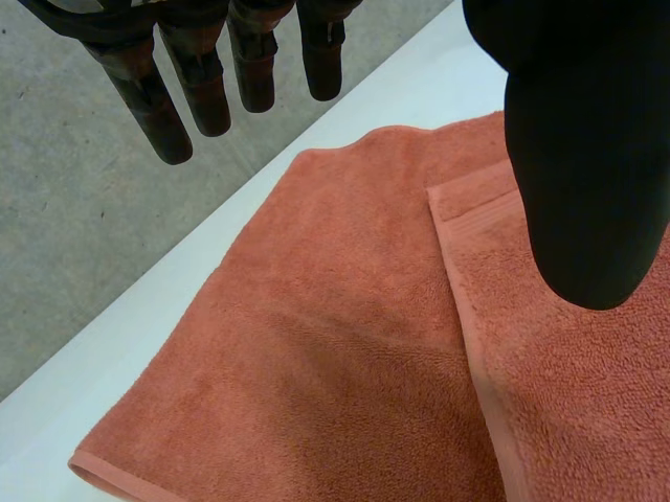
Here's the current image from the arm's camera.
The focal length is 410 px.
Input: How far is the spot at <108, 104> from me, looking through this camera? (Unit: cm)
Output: 53.1cm
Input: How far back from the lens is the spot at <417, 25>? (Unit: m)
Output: 0.792m
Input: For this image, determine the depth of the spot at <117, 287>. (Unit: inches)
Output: 23.2in
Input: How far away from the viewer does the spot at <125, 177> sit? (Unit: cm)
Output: 56.5cm
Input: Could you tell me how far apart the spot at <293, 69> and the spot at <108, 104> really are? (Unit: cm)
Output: 29.1cm
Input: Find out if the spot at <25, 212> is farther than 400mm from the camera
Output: yes
